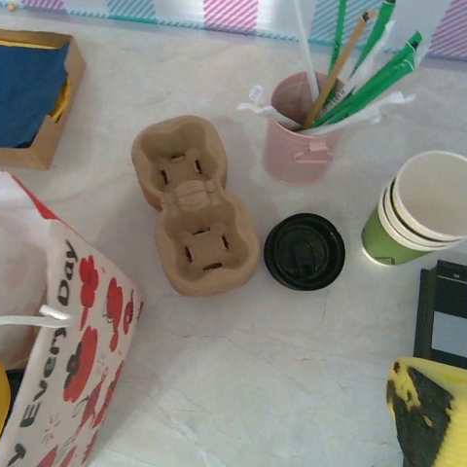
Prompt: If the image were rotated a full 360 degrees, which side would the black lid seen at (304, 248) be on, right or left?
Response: right

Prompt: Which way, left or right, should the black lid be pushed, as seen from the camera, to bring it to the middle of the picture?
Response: left

